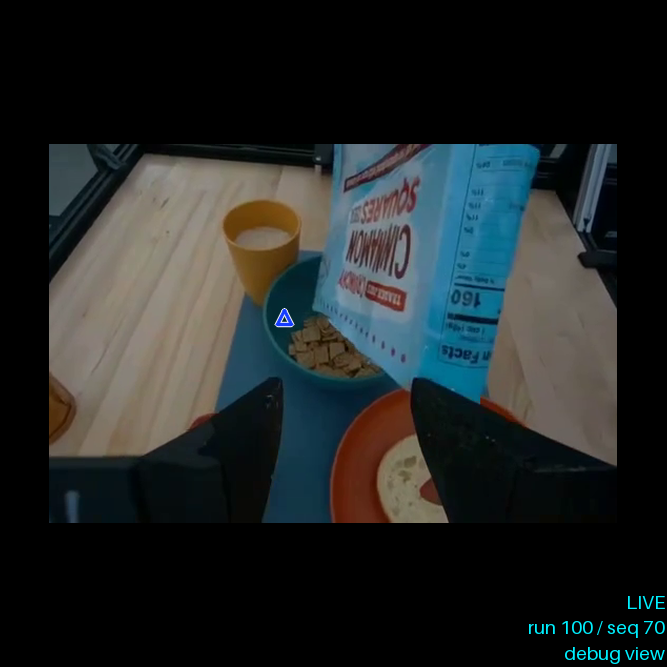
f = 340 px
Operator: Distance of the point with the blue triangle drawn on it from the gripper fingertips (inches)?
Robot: 10.1 in
